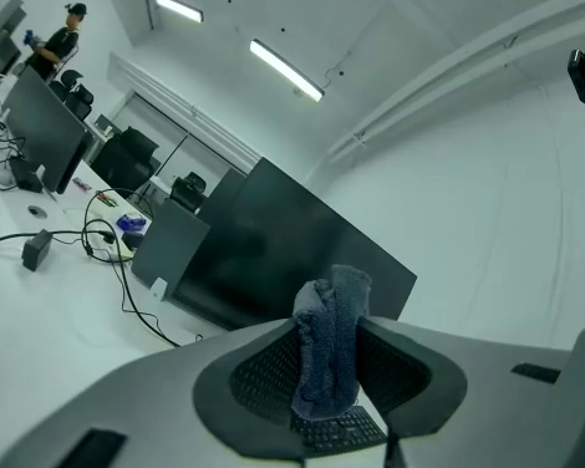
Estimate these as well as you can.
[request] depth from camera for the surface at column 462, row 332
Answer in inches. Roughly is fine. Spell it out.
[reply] Nineteen inches.
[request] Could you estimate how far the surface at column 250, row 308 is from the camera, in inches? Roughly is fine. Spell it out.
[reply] Sixteen inches.
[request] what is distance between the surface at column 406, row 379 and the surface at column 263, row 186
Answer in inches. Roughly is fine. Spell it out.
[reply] Sixteen inches.
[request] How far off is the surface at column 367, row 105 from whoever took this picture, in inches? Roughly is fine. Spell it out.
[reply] Eighty-eight inches.
